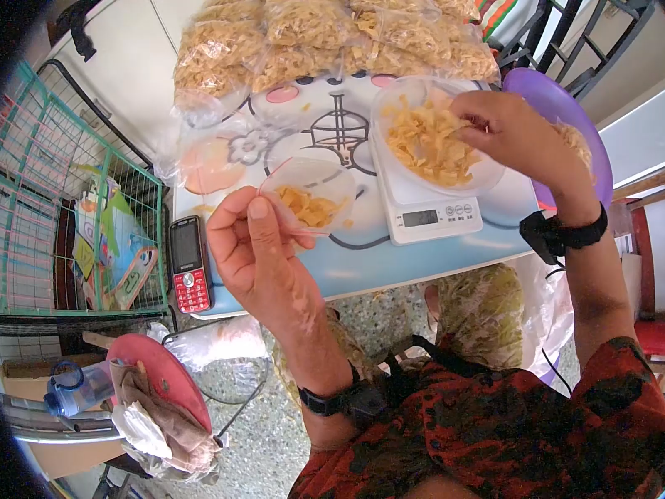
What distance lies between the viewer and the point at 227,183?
1.067 ft

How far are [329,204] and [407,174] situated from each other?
0.089 meters

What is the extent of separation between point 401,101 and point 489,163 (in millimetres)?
141

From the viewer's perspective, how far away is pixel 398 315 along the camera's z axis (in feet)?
2.667

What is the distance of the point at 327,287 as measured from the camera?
316mm

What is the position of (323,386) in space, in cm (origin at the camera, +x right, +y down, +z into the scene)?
(-1.2, 13.9, 23.4)

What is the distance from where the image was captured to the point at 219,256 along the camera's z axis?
186 mm

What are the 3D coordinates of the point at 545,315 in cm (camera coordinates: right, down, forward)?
(36.4, 11.6, 31.7)

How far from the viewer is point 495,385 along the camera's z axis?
0.231m

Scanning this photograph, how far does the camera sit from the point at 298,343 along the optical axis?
20.6 centimetres

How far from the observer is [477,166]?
0.908 ft

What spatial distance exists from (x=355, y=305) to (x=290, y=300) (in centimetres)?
65.9

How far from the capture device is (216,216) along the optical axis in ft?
0.588

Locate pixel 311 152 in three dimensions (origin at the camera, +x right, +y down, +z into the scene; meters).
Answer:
(-0.031, -0.135, 0.338)

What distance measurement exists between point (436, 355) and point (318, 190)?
14.11 inches

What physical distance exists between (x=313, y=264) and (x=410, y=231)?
0.126 metres

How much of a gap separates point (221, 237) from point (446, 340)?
0.396m

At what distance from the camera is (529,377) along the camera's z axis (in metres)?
0.215
